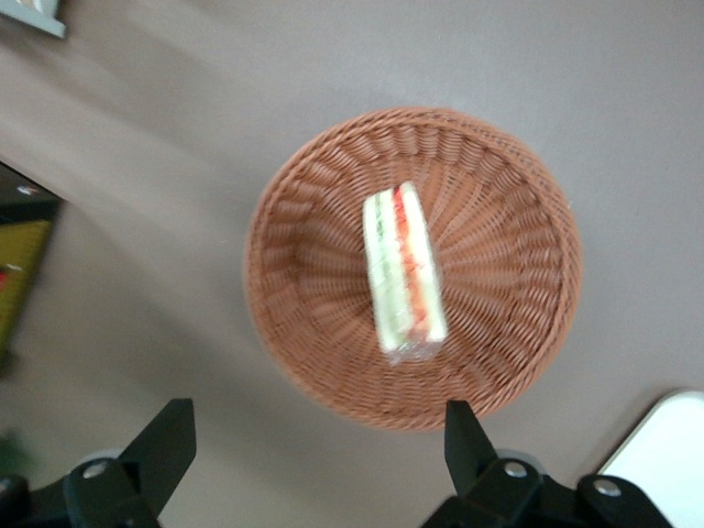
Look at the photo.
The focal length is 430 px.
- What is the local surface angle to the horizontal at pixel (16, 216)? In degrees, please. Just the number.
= 89
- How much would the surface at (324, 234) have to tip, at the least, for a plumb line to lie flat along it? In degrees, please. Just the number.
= 87
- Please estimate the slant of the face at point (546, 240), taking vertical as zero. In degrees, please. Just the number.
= 28
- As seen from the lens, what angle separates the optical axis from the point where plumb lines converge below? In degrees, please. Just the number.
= 14
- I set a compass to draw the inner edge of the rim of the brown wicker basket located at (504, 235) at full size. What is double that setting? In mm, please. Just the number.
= 274
